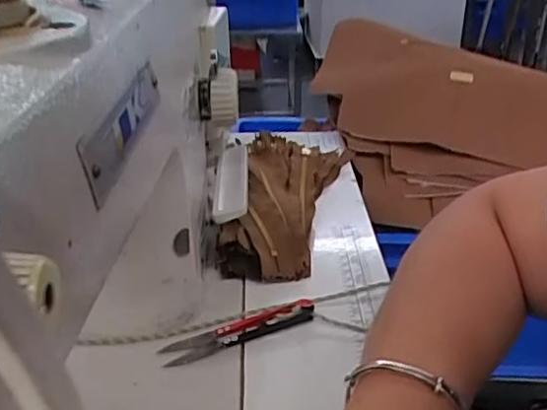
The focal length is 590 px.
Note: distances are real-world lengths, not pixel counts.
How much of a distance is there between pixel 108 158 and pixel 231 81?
0.233 meters

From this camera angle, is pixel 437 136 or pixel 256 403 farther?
pixel 437 136

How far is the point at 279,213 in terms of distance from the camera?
0.499m

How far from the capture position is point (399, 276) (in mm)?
375

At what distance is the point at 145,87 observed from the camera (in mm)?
259

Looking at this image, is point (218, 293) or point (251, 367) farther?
point (218, 293)

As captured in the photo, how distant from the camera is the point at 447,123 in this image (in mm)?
671

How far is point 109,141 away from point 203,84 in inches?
8.81

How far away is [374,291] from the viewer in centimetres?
43.6

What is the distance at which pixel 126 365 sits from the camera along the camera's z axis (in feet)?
1.231

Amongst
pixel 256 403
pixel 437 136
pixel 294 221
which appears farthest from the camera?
pixel 437 136

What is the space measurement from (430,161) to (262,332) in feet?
1.189

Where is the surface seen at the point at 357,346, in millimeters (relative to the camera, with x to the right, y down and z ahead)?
(55, 92, 388)

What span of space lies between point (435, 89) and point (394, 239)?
19.8 centimetres

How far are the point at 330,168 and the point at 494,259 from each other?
272mm

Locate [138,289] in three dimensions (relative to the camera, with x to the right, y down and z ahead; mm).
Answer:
(-86, 54, 380)

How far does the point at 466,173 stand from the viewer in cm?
67.3

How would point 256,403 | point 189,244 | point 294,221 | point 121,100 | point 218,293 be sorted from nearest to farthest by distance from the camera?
point 121,100 < point 256,403 < point 189,244 < point 218,293 < point 294,221

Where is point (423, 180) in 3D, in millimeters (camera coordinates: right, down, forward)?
(171, -28, 677)

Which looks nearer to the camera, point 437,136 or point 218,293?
point 218,293

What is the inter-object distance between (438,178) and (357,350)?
344mm

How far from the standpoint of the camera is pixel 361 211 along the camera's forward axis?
56.0cm

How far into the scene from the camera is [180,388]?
36.3cm
